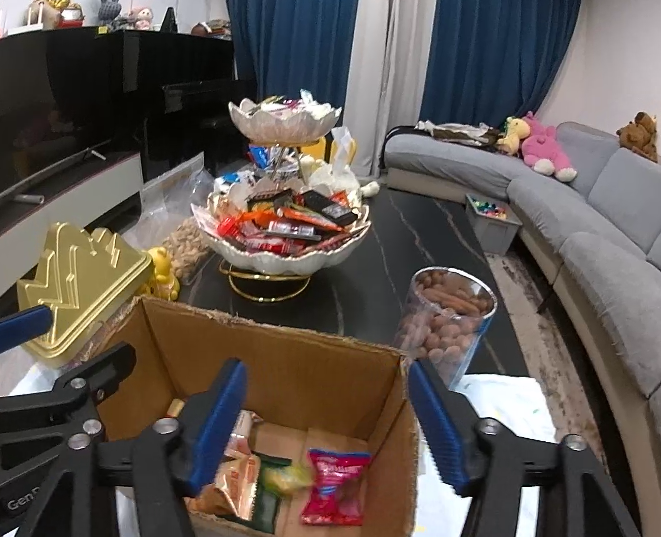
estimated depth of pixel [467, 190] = 66.4 inches.
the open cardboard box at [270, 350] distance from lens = 9.6 inches.
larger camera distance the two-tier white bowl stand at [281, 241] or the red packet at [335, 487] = The two-tier white bowl stand.
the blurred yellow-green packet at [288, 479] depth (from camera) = 9.7 inches.
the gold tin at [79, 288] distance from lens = 10.7 inches.
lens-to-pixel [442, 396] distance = 3.7 inches.
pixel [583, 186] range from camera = 59.9 inches.
